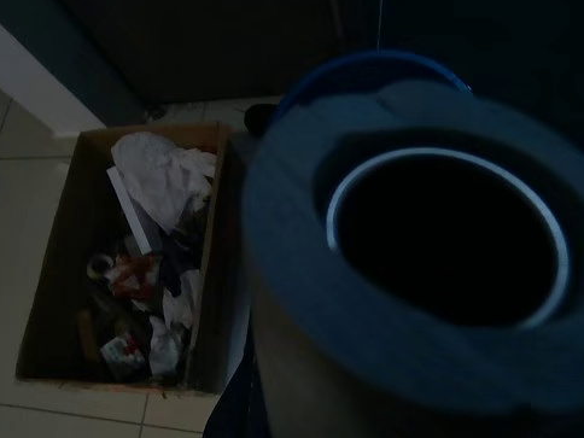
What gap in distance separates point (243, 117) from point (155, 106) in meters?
0.207

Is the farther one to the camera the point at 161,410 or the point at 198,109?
the point at 198,109

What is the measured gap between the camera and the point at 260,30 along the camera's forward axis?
0.847m

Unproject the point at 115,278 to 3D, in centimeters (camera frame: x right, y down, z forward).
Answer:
(-29.6, 9.9, 82.2)

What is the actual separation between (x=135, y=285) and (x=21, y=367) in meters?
0.213

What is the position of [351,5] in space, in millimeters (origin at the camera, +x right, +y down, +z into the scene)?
(93, -334, 781)

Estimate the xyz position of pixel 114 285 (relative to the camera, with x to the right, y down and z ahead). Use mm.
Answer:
(-299, 111, 822)

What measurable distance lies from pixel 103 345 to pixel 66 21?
0.567m

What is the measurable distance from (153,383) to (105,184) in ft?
1.329

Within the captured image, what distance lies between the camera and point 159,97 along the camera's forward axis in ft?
3.430

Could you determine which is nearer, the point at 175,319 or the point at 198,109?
the point at 175,319

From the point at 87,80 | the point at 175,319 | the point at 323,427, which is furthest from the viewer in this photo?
the point at 87,80

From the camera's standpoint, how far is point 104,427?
0.852 m

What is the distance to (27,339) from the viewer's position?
775mm

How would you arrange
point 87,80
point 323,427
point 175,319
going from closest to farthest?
point 323,427, point 175,319, point 87,80

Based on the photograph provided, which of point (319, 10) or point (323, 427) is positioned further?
point (319, 10)

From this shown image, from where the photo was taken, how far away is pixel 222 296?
2.674 ft

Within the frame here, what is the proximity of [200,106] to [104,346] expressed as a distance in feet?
1.707

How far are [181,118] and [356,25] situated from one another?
42.7 cm

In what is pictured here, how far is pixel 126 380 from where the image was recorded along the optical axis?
0.835 meters

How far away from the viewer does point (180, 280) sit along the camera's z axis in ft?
2.522

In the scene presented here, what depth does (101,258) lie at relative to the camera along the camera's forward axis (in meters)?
0.875

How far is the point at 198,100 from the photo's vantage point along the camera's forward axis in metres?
1.042
